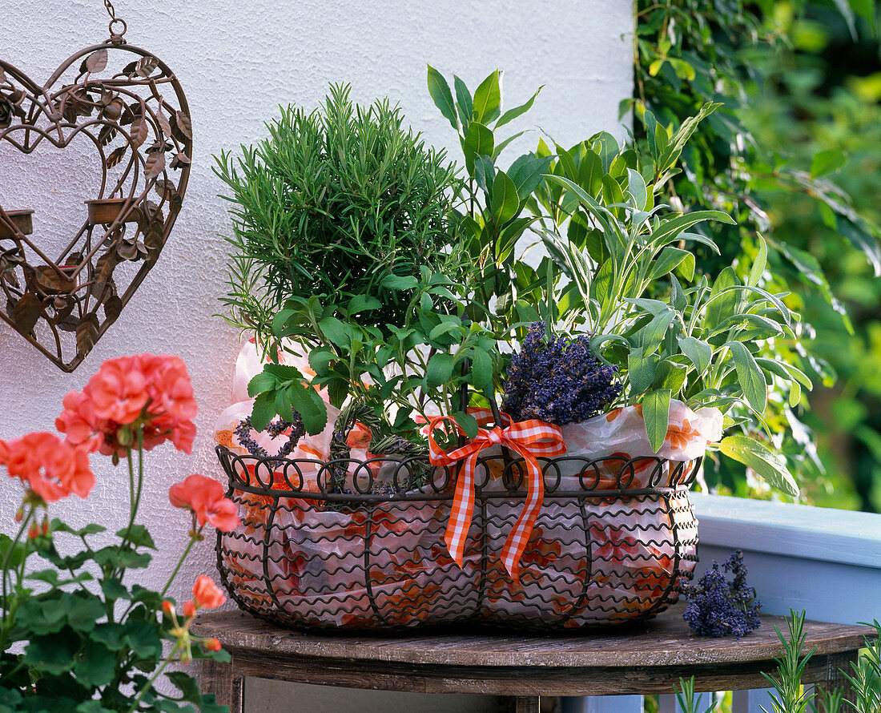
- Distance of the potted herb arrangement at column 476, row 371 from camera < 200 cm? Answer yes or no.
- Yes.
- How far into the scene is the orange gingham ribbon bow at column 464, row 499, counting from the camera (centimeters)? No need to be exact.
- The camera is 102 cm from the orange gingham ribbon bow at column 464, row 499.
- closer to camera: point column 405, row 561 or point column 201, row 139?
- Point column 405, row 561 is nearer the lens.
- Depth of the wire basket at column 411, row 565 from the viewer (centimeters)? No need to be exact.
- Close to 102 cm.
